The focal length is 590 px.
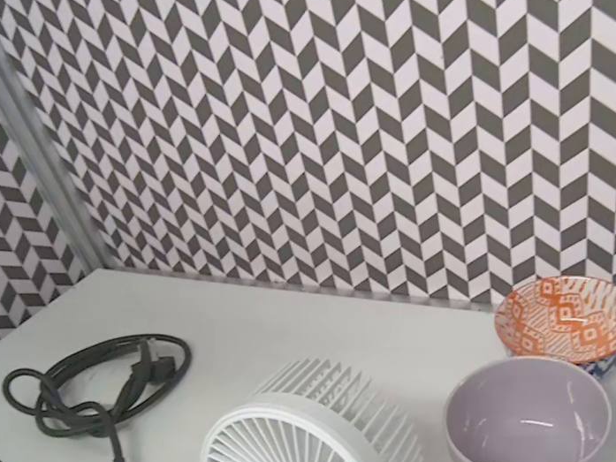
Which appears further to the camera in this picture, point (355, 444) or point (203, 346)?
point (203, 346)

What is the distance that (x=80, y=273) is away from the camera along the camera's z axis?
2.997 ft

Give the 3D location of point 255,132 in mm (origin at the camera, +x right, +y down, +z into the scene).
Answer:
(-48, -89, 664)

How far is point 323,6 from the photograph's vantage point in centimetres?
56.3

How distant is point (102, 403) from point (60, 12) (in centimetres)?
39.5

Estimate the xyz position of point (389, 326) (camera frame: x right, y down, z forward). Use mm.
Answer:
(87, 94, 598)

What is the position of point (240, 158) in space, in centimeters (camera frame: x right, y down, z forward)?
(-6.7, -6.7, 69.2)

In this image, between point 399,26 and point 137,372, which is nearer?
point 399,26

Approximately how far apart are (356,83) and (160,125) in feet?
0.85

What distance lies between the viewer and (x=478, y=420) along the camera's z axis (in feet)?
1.37

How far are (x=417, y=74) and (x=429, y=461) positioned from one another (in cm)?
31.1

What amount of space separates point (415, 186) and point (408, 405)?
20.5 cm

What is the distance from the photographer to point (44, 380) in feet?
2.02

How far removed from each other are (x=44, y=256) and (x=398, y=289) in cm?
51.1

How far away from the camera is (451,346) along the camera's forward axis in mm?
547

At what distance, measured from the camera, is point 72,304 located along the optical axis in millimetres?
807

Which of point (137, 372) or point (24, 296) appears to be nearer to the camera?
point (137, 372)

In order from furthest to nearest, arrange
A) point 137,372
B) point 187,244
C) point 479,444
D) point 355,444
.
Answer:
point 187,244 > point 137,372 > point 479,444 > point 355,444

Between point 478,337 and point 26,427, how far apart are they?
458mm

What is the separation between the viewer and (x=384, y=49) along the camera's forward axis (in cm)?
54.9

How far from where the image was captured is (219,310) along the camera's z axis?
71.2cm

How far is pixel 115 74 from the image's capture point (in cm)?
73.2

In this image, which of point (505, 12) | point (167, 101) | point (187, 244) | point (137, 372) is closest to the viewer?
point (505, 12)
